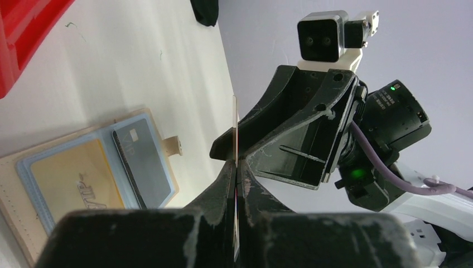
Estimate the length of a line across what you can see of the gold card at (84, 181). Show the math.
Actual size ≈ 4.9 cm
Edges: (43, 197), (111, 172)
Apparent size = √((111 − 43)² + (197 − 172)²) = 72 px
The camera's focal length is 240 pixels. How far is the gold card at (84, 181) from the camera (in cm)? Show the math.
Distance from the camera = focal length × actual size ÷ apparent size = 240 × 4.9 ÷ 72 = 16.3 cm
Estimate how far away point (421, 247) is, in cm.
40.0
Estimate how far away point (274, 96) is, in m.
0.213
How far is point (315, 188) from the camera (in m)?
0.195
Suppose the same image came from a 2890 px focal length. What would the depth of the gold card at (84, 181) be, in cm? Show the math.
Distance from the camera = focal length × actual size ÷ apparent size = 2890 × 4.9 ÷ 72 = 196.7 cm
